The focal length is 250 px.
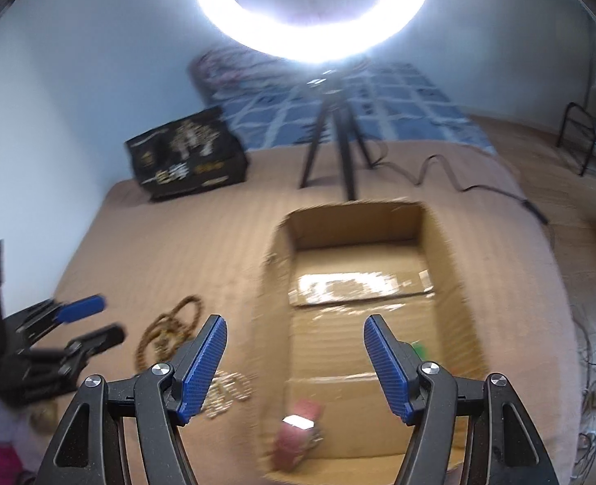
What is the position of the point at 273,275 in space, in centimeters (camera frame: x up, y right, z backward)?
(-3.3, -2.5, -25.0)

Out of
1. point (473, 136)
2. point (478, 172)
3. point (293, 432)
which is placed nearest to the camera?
point (293, 432)

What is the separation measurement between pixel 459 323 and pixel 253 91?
110.1 cm

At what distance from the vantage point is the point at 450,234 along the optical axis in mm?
296

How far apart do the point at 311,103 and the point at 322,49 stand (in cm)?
54.8

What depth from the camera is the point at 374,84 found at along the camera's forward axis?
2.546 ft

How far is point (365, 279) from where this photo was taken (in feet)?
0.90

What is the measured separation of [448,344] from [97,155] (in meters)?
0.87

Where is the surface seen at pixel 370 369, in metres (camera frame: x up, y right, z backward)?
(-0.120, 0.069, -0.210)

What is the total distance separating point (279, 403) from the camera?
19.1cm

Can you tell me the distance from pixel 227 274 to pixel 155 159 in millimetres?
297

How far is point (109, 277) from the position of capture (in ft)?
1.23

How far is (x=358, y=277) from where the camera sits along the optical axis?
0.28m

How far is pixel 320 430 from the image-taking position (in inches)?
7.11

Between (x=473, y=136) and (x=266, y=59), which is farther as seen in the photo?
(x=266, y=59)

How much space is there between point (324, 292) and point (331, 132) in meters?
0.42

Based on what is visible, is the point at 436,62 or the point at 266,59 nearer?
the point at 266,59

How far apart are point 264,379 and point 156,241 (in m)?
0.34

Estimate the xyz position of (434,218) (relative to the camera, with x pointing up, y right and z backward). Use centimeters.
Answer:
(2.6, 14.3, -23.7)

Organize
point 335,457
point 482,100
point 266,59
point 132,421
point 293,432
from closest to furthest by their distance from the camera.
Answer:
point 293,432
point 335,457
point 132,421
point 266,59
point 482,100

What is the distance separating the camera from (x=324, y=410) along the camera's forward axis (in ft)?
0.63

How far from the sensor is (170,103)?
79.5 cm

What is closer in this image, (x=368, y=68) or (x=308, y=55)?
(x=308, y=55)
